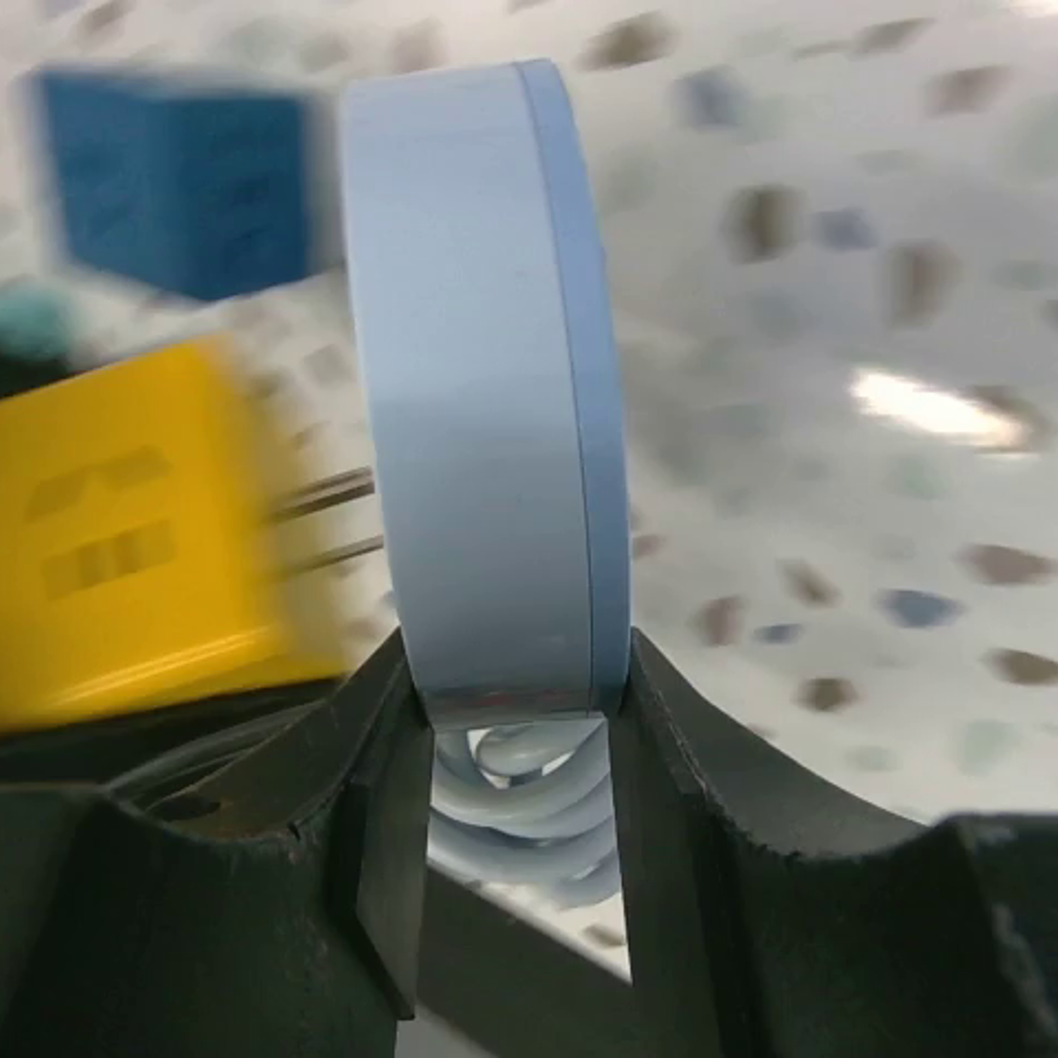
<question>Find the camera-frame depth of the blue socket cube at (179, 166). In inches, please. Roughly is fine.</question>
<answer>9</answer>
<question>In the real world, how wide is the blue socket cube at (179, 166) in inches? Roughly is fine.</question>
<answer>3</answer>
